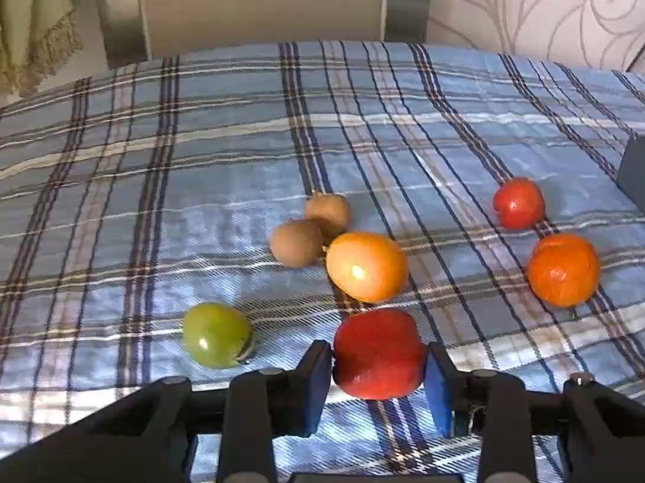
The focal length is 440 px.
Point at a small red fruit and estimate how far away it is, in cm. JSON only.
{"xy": [519, 202], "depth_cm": 24.3}
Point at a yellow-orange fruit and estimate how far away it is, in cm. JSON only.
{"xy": [367, 267], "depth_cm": 19.5}
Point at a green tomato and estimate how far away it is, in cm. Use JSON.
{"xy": [217, 335], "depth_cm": 16.4}
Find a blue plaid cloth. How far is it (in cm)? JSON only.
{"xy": [142, 209], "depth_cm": 24.5}
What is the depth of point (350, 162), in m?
0.294
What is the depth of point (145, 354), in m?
0.175
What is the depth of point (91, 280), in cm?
20.2
